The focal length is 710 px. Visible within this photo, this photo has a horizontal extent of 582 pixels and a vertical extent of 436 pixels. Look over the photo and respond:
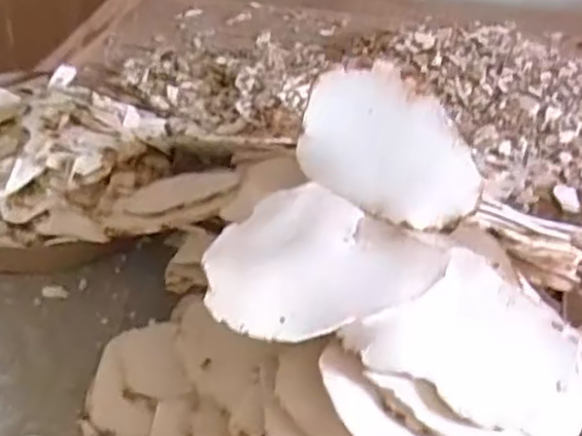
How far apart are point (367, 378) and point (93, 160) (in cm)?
39.8

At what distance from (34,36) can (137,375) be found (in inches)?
45.39

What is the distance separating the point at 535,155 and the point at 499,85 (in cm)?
13.3

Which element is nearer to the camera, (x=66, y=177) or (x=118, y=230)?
(x=118, y=230)

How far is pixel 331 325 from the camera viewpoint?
49.4 centimetres

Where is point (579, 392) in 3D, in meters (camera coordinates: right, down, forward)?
(0.196, 0.119, 0.475)

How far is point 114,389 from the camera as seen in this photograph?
0.595 metres

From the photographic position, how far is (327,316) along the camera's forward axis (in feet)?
1.635

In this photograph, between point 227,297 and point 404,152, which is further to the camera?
point 404,152

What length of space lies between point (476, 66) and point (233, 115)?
0.351 meters

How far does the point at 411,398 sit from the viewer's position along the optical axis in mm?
464

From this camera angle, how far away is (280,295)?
0.509 meters

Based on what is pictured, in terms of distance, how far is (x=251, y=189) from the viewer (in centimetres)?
63.7

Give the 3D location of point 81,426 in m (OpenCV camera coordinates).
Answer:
(-0.170, 0.170, 0.577)

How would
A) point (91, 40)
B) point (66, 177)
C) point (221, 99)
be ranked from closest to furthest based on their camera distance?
point (66, 177)
point (221, 99)
point (91, 40)

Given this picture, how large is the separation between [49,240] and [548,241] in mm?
471

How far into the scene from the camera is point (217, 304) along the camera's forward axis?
50.0cm

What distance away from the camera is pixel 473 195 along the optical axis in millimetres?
582

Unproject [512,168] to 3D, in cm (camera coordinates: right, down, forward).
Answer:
(26.9, -6.1, 84.9)

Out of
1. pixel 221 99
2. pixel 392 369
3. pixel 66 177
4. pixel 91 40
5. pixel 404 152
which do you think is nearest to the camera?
pixel 392 369

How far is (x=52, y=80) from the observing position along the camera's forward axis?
86.0 centimetres

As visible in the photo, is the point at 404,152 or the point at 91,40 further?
the point at 91,40
